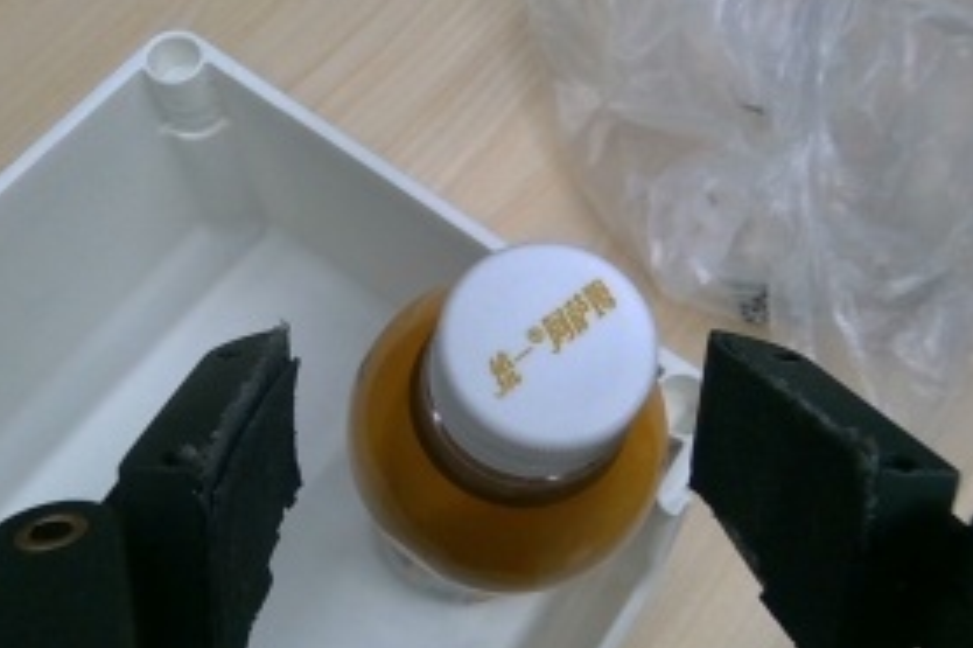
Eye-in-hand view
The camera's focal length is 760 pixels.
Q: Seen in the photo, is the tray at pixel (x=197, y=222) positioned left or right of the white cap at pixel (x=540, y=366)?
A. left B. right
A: A
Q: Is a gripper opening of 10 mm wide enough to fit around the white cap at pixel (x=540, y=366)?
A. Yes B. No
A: B
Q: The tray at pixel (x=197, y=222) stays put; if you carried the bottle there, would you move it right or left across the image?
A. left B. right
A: A
